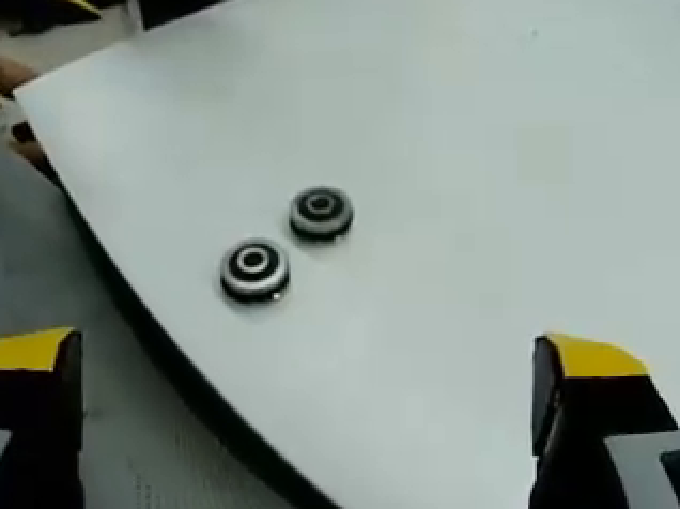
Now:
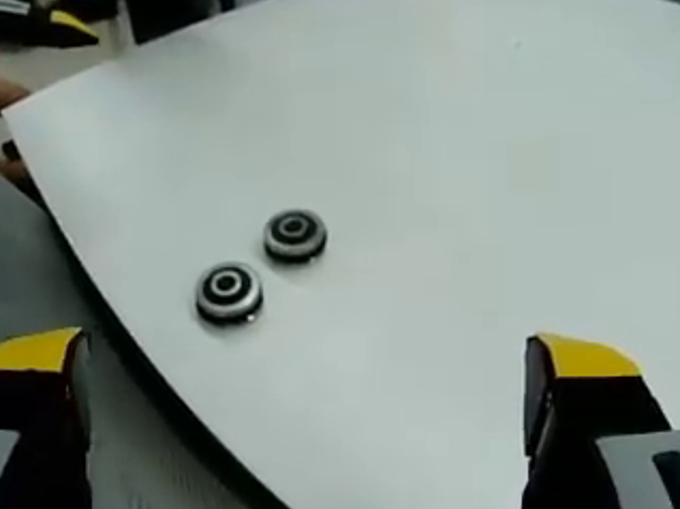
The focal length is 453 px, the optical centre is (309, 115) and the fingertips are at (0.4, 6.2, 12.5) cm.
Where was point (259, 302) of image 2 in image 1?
[286, 280]
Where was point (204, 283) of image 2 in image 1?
[229, 259]
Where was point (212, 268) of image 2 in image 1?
[238, 244]
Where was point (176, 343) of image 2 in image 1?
[198, 320]
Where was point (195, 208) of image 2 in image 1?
[215, 186]
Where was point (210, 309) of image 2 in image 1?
[235, 285]
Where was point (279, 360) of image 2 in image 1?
[303, 341]
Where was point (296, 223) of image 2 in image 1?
[322, 200]
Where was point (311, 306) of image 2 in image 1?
[336, 287]
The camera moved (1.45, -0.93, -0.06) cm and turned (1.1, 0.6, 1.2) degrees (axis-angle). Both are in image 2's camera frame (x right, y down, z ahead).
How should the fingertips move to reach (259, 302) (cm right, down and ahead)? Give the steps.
In image 1: (286, 280)
Lens distortion: small
Without the rotation = (286, 280) rotated by (-1.1, -0.6, -1.2) degrees = (285, 291)
Parallax in x = 285 − 259 = 26 px
Pixels from centre = 285 − 309 = -24 px
Depth = (focal length × move right − pixels from centre × move ahead) ÷ parallax = (453 × 1.45 − (-24) × (-0.06)) ÷ 26 = (656.85 − 1.44) ÷ 26 = 655.41 ÷ 26 = 25.2 cm
Right of the camera ≈ -3.0 cm
Down from the camera ≈ 11.2 cm
Offset = (right, down, depth) − fingertips = (-3.0, 11.2, 25.2) − (0.4, 6.2, 12.5) = (-3.4, 5.0, 12.7) cm
Would the fingertips close on that exact spot? no
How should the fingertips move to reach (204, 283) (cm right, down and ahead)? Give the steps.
In image 1: (229, 259)
Lens distortion: too large to triangulate
Depth by eye ≈ 26.4 cm
Right of the camera ≈ -6.6 cm
Down from the camera ≈ 10.5 cm
Offset = (right, down, depth) − fingertips = (-6.6, 10.5, 26.4) − (0.4, 6.2, 12.5) = (-7.0, 4.3, 13.9) cm
Would the fingertips close on that exact spot? no
